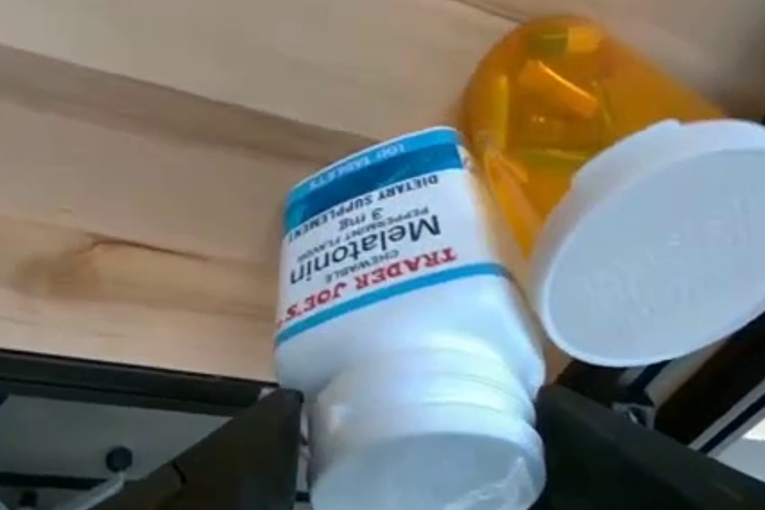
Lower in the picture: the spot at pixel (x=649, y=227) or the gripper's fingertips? the gripper's fingertips
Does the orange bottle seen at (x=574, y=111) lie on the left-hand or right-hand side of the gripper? right
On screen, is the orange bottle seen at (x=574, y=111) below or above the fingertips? above
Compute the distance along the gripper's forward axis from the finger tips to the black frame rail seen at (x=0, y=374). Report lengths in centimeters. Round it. 6
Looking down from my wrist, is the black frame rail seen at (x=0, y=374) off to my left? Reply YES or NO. YES
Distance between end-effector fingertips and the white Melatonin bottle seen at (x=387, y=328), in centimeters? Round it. 2
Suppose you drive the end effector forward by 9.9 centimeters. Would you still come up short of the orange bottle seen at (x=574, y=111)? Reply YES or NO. NO
